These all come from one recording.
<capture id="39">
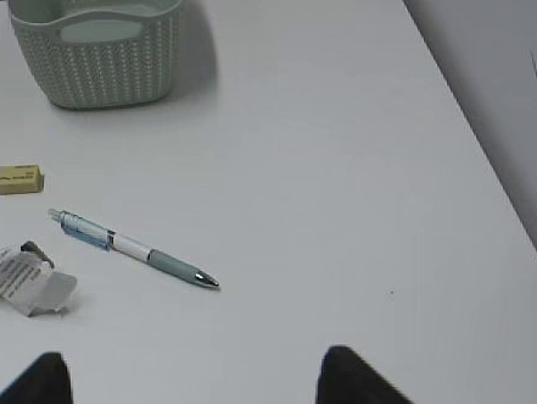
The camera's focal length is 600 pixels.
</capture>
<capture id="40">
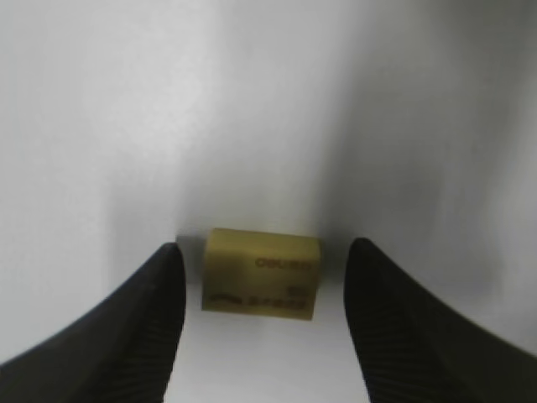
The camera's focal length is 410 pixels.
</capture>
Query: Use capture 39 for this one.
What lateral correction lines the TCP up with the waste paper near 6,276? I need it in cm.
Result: left by 11.9 centimetres
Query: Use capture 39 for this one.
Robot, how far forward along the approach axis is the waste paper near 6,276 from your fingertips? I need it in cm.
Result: 25.9 centimetres
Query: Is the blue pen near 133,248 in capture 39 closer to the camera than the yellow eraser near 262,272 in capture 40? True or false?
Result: false
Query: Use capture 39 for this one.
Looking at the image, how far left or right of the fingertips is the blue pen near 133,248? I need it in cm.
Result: left by 4.0 centimetres
